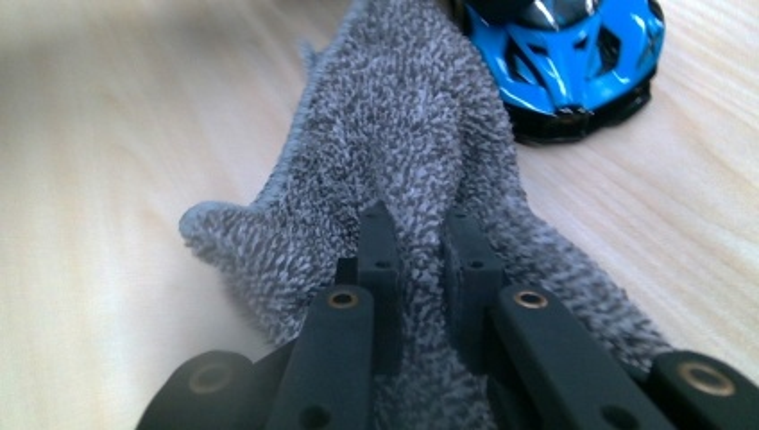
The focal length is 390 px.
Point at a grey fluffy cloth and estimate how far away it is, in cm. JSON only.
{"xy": [401, 140], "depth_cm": 9.5}
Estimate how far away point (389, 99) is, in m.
0.098
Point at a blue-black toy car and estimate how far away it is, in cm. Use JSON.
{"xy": [570, 51], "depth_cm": 12.9}
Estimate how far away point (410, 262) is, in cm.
8.4
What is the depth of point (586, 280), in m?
0.085
